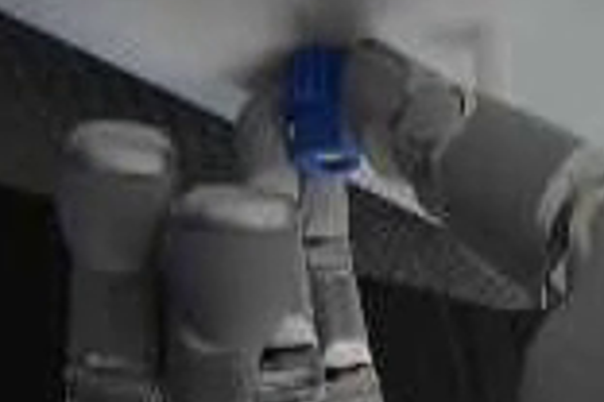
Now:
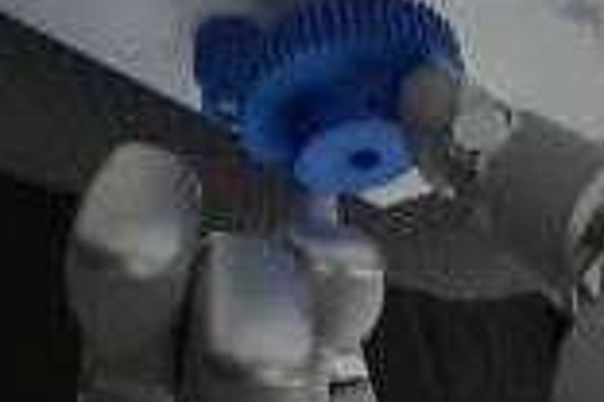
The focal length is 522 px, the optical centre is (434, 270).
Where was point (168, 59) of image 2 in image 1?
[244, 87]
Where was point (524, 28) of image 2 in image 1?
out of view
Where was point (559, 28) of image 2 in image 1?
out of view
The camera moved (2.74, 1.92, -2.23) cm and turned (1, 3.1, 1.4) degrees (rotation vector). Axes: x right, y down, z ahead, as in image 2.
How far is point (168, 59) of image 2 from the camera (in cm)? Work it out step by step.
Same point in image 1: (244, 87)
Lens distortion: too large to triangulate
Depth ≈ 14.7 cm
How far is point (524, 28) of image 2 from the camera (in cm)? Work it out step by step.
Same point in image 1: out of view, so can't triangulate
Depth ≈ 16.0 cm
